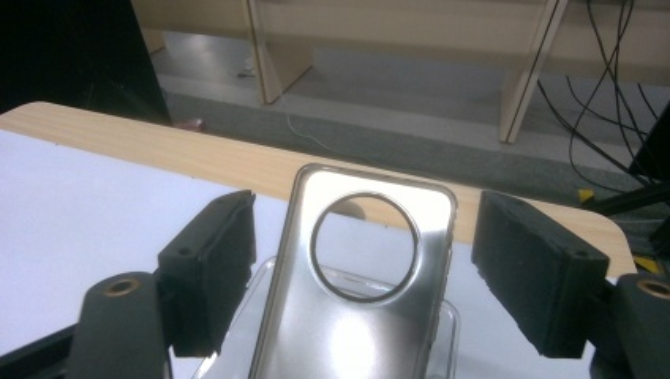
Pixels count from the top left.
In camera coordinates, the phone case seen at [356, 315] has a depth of 17 centimeters.
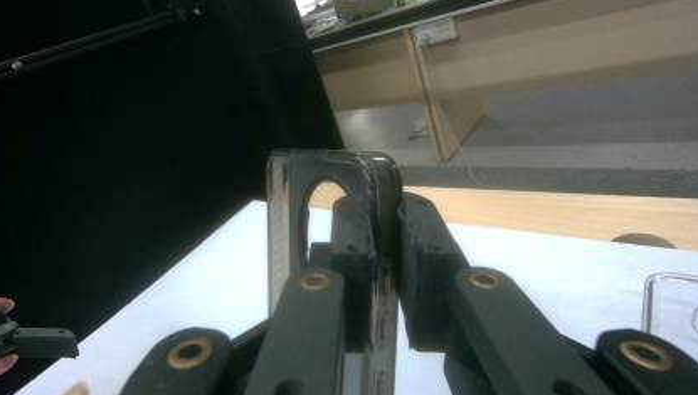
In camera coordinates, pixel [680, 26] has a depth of 113 centimeters.
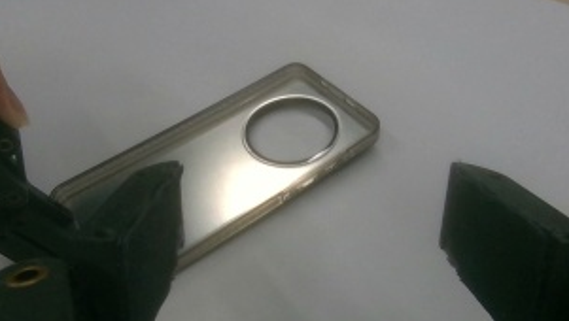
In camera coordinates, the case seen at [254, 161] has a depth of 23 centimeters.
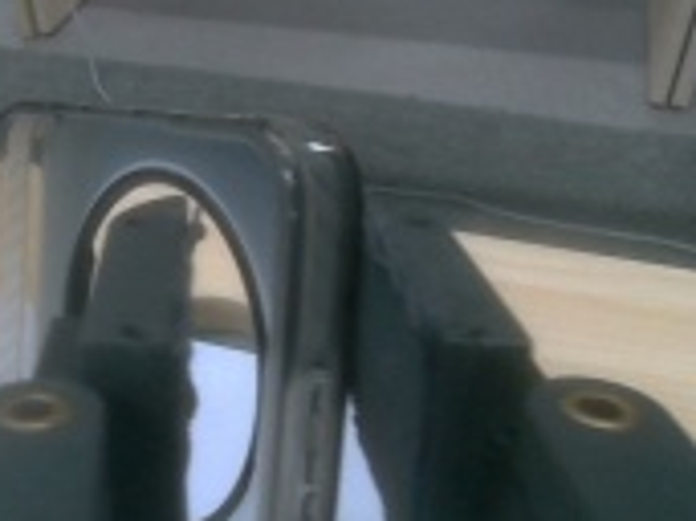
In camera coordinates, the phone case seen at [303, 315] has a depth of 10 centimeters.
